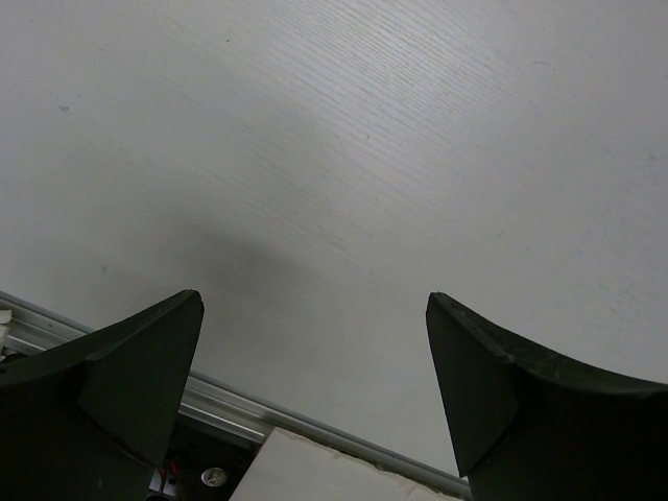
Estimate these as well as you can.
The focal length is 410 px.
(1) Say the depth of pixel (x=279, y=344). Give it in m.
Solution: approx. 0.309 m
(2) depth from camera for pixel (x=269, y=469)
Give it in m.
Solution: approx. 0.336 m
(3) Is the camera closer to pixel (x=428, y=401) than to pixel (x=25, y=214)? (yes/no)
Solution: no
